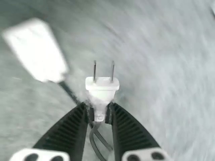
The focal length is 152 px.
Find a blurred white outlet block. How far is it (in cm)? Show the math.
Pixel: (35, 50)
Edge pixels: (20, 62), (57, 43)
Size in the image = √((57 − 20)² + (62 − 43)²) = 42 px
Physical size ≈ 4.0 cm
Depth = focal length × physical size / size in the image = 152 × 4.0 / 42 = 14.5 cm
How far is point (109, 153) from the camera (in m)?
0.22
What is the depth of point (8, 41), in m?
0.14
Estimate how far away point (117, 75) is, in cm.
18.9
